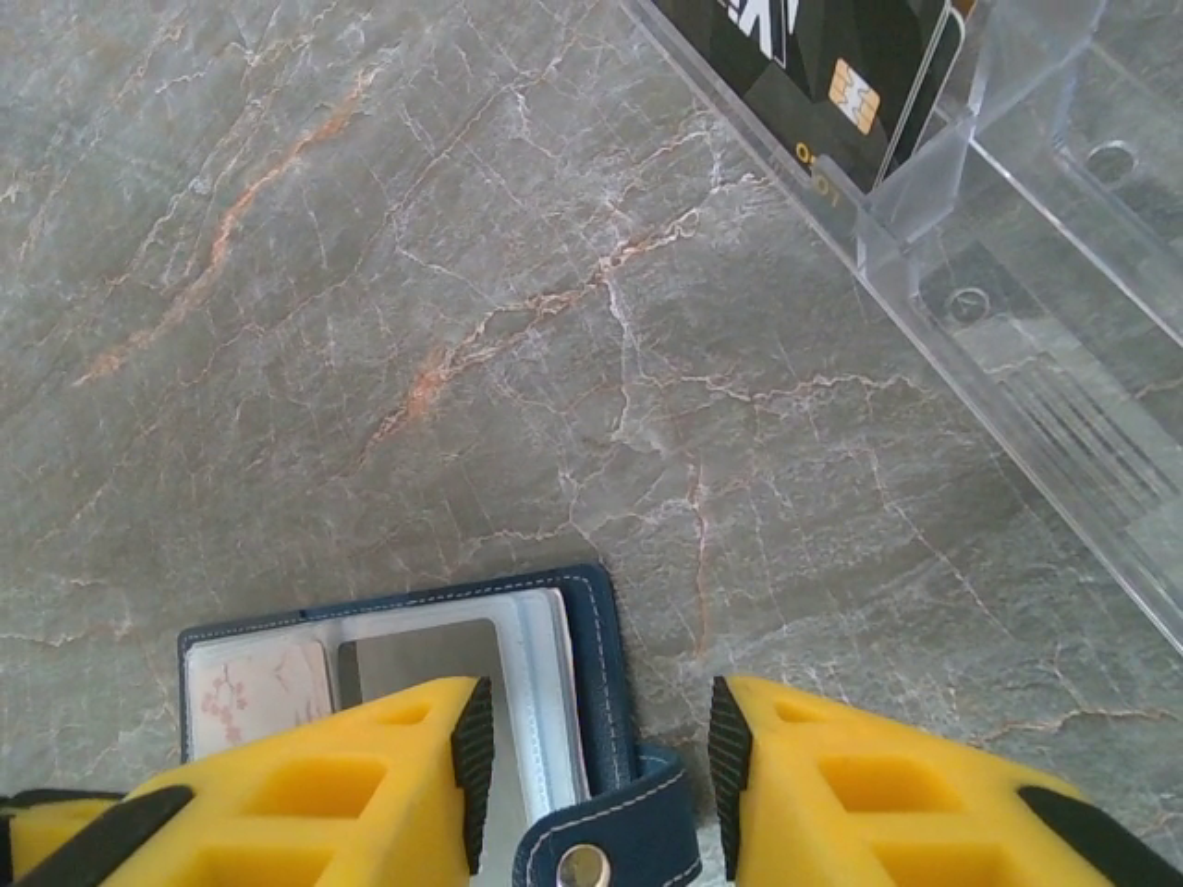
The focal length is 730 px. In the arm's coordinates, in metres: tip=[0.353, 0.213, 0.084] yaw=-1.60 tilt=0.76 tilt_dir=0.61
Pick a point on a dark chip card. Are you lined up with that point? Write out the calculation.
Dark chip card: pixel (814, 56)
Spot straight below the gripper: (761, 641)
Gap right in the image ≈ 0.024 m
Gap up in the image ≈ 0.104 m
Image right, in the arm's axes = (cos(yaw), sin(yaw)) = (cos(-1.60), sin(-1.60)) = (-0.029, -1.000)
Image up, in the arm's axes = (-sin(yaw), cos(yaw)) = (1.000, -0.029)
Move = gap right * image right + gap up * image up = 0.024 * (-0.029, -1.000) + 0.104 * (1.000, -0.029) = (0.103, -0.027) m
Target = tip + move = (0.353, 0.213) + (0.103, -0.027) = (0.456, 0.186) m
Length of the move = sqrt(0.103^2 + (-0.027)^2) = 0.106 m
Lined up (within 0.02 m)? 0.106 >= 0.02, so no
